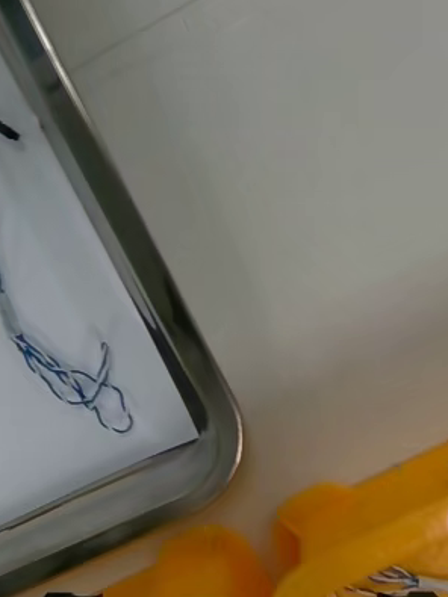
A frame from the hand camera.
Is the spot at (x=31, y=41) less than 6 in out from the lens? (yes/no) no
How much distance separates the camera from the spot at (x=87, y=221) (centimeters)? 26.1 cm
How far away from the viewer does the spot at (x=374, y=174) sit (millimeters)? 260 mm
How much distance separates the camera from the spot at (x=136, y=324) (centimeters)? 26.9 cm
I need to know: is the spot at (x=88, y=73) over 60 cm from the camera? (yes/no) no
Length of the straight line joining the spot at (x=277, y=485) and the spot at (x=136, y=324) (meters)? 0.103 m
